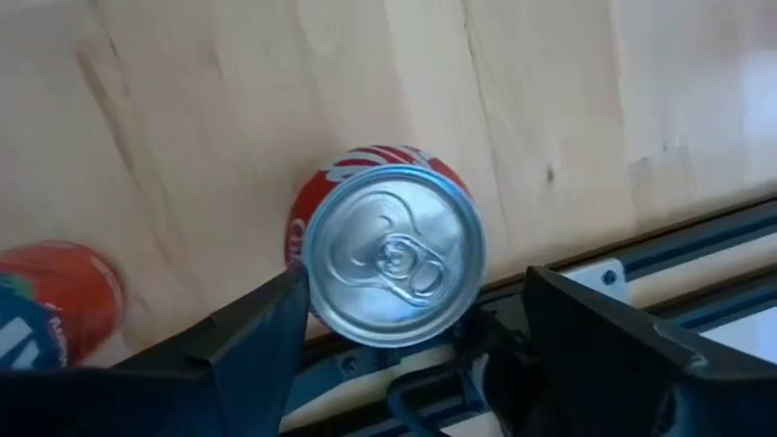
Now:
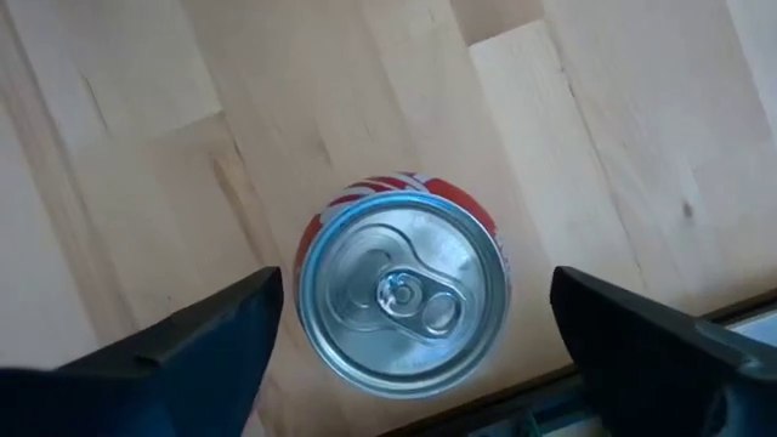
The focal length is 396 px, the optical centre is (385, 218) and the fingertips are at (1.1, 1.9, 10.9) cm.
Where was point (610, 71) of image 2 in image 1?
[506, 36]
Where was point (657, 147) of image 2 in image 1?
[535, 116]
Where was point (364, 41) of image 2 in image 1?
out of view
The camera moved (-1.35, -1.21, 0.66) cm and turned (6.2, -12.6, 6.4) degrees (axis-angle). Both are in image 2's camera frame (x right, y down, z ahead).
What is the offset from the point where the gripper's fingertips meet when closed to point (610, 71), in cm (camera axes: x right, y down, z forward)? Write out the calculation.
Match in image 1: (506, 36)
Lens distortion: small
Corrected for the turn = (506, 36) rotated by (-6.2, 12.6, -6.4) degrees = (581, 54)
Parallax in x = 581 - 610 = -29 px
Pixels from centre = 581 - 385 = 196 px
Depth = (focal length · move right - pixels from centre · move ahead) / parallax = (396 · (-1.35) - 196 · 0.66) / (-29) = (-534.6 - 129.36) / (-29) = -663.96 / (-29) = 22.9 cm
Right of the camera = (x - centre x) · depth / focal length = (610 - 385) · 22.9 / 396 = 13.0 cm
Down from the camera = (y - centre y) · depth / focal length = (71 - 218) · 22.9 / 396 = -8.5 cm
From the fingertips = (right, down, depth) - fingertips = (13.0, -8.5, 22.9) - (1.1, 1.9, 10.9) = (11.9, -10.4, 12.0) cm
Between the fingers? no
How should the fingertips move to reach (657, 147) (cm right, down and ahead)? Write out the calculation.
Match in image 1: (535, 116)
Lens distortion: small, but the parallax is too slight for a reliable depth
Depth ≈ 22.2 cm
Right of the camera ≈ 15.4 cm
Down from the camera ≈ -4.0 cm
From the fingertips = (right, down, depth) - fingertips = (15.4, -4.0, 22.2) - (1.1, 1.9, 10.9) = (14.3, -5.9, 11.3) cm
Between the fingers? no
